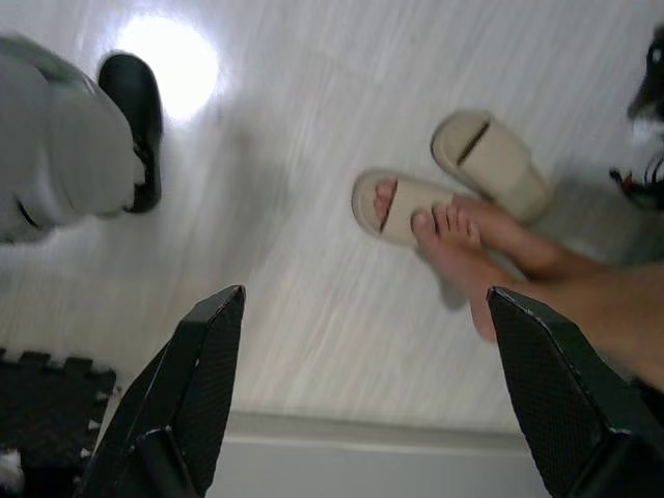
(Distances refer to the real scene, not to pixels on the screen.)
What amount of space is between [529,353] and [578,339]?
0.036ft

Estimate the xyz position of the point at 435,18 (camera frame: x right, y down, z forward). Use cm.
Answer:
(14.1, -31.4, 58.3)

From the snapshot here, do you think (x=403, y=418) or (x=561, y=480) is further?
(x=403, y=418)

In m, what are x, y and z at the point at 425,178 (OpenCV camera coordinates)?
(0.136, -0.094, 0.620)

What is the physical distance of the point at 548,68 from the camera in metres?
0.634

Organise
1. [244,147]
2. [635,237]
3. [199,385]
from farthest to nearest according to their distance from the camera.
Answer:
1. [635,237]
2. [244,147]
3. [199,385]

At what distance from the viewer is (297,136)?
0.568 metres

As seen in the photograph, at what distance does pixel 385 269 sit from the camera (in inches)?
25.80

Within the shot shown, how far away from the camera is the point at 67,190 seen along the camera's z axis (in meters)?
0.211

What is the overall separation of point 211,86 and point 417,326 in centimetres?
47.7

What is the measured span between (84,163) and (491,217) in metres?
0.501

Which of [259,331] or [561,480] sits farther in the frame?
[259,331]

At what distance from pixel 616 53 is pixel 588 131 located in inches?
4.81

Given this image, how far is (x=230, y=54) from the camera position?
1.735 ft

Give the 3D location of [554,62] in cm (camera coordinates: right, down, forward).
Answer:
(33.6, -27.4, 63.5)

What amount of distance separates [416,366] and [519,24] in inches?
21.86

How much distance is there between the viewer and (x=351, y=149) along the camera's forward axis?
59.5 cm

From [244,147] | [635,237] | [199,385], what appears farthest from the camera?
[635,237]

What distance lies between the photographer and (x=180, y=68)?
0.517m

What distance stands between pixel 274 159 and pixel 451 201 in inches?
10.02

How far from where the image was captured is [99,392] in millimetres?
576

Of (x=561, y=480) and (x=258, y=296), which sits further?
(x=258, y=296)

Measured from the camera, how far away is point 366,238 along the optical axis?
0.632 meters
